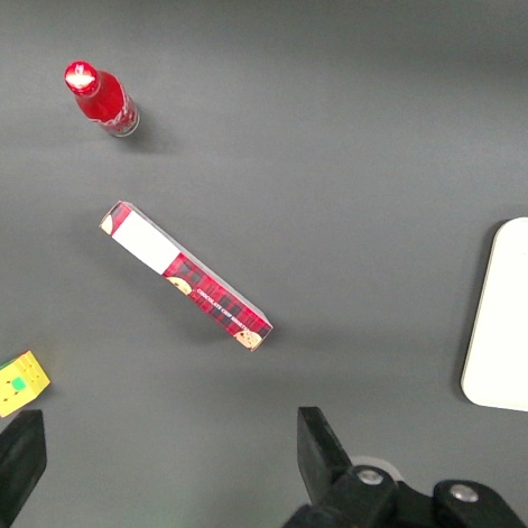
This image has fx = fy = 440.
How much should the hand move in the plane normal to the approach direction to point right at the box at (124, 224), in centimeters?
It's 7.0 cm to the left and 4.8 cm up.
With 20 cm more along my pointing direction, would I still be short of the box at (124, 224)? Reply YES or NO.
YES.
